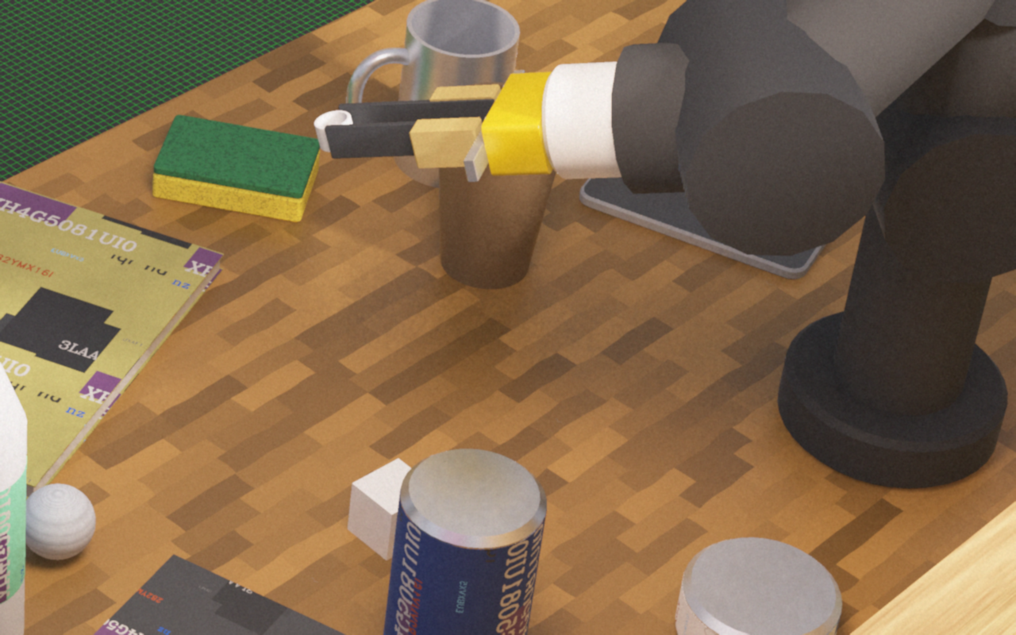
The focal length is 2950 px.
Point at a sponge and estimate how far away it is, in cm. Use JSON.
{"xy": [236, 168], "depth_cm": 182.0}
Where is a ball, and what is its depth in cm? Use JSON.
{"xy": [59, 521], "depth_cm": 153.8}
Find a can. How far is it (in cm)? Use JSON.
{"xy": [465, 546], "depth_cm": 144.9}
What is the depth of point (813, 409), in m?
1.682
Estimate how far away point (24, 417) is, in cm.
143.4
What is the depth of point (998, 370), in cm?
172.8
